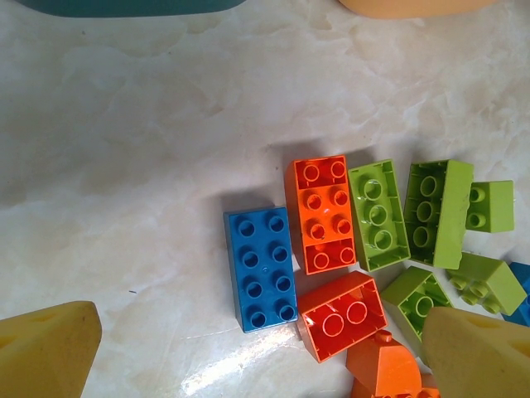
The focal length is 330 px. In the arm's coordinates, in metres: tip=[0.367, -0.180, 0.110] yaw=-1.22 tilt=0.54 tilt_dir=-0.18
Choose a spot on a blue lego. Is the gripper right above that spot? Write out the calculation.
Blue lego: at (258, 240)
Going straight down, the gripper lands at: (212, 263)
Error right in the image ≈ 0.021 m
Error up in the image ≈ 0.014 m
Image right, in the arm's axes = (cos(yaw), sin(yaw)) = (cos(-1.22), sin(-1.22)) = (0.344, -0.939)
Image up, in the arm's axes = (-sin(yaw), cos(yaw)) = (0.939, 0.344)
Move = error right * image right + error up * image up = 0.021 * (0.344, -0.939) + 0.014 * (0.939, 0.344) = (0.020, -0.015) m
New position = tip + move = (0.367, -0.180) + (0.020, -0.015) = (0.387, -0.195) m
Length of the move = sqrt(0.020^2 + (-0.015)^2) = 0.025 m
Lined up (within 0.02 m)? 0.025 >= 0.02, so no
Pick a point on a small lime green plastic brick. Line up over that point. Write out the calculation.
Small lime green plastic brick: at (484, 281)
Going straight down, the gripper lands at: (212, 263)
Error right in the image ≈ 0.163 m
Error up in the image ≈ -0.013 m
Image right, in the arm's axes = (cos(yaw), sin(yaw)) = (cos(-1.22), sin(-1.22)) = (0.344, -0.939)
Image up, in the arm's axes = (-sin(yaw), cos(yaw)) = (0.939, 0.344)
Move = error right * image right + error up * image up = 0.163 * (0.344, -0.939) + (-0.013) * (0.939, 0.344) = (0.044, -0.158) m
New position = tip + move = (0.367, -0.180) + (0.044, -0.158) = (0.411, -0.338) m
Length of the move = sqrt(0.044^2 + (-0.158)^2) = 0.164 m
Already lined up (within 0.02 m)? 0.164 >= 0.02, so no
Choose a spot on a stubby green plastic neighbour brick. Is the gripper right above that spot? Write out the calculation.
Stubby green plastic neighbour brick: at (382, 240)
Going straight down, the gripper lands at: (212, 263)
Error right in the image ≈ 0.105 m
Error up in the image ≈ 0.011 m
Image right, in the arm's axes = (cos(yaw), sin(yaw)) = (cos(-1.22), sin(-1.22)) = (0.344, -0.939)
Image up, in the arm's axes = (-sin(yaw), cos(yaw)) = (0.939, 0.344)
Move = error right * image right + error up * image up = 0.105 * (0.344, -0.939) + 0.011 * (0.939, 0.344) = (0.046, -0.095) m
New position = tip + move = (0.367, -0.180) + (0.046, -0.095) = (0.413, -0.275) m
Length of the move = sqrt(0.046^2 + (-0.095)^2) = 0.106 m
Lined up (within 0.02 m)? 0.106 >= 0.02, so no
